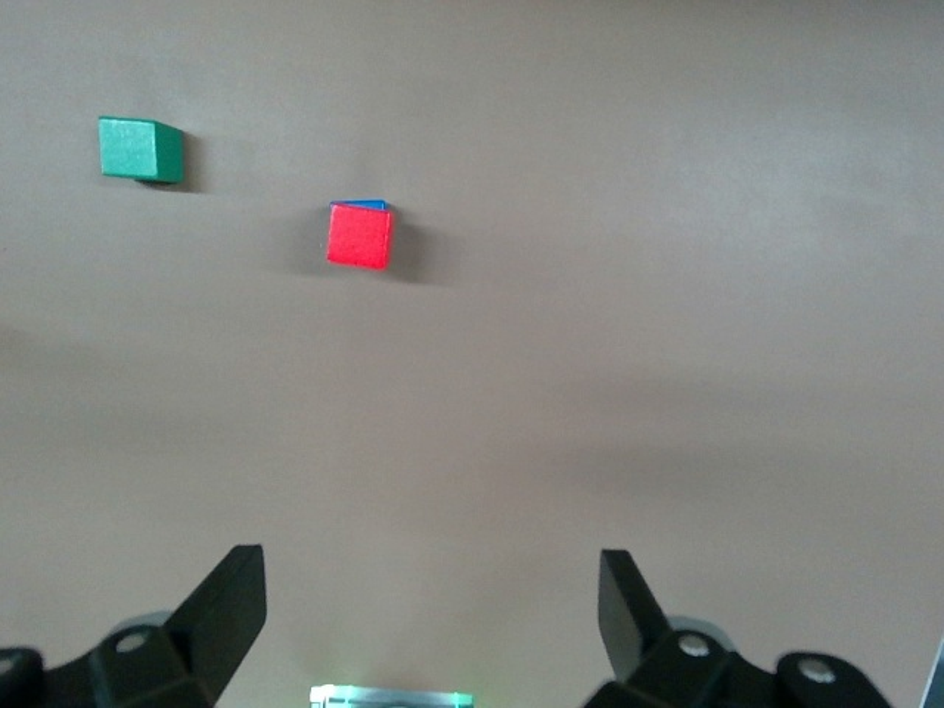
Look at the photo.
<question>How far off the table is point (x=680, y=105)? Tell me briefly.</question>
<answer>Point (x=680, y=105) is 0.0cm above the table.</answer>
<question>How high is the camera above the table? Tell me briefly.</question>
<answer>The camera is 58.9cm above the table.</answer>
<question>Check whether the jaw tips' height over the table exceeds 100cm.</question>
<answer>no</answer>
